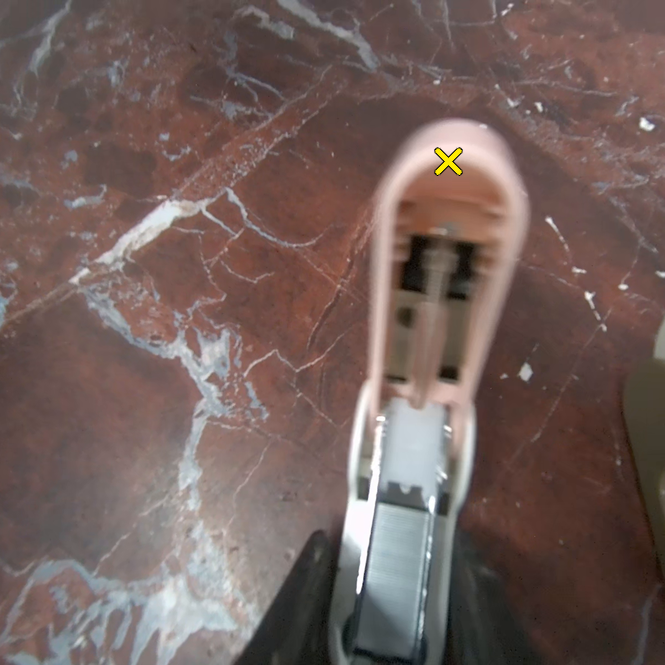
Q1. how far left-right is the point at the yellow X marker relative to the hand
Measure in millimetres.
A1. right: 10mm

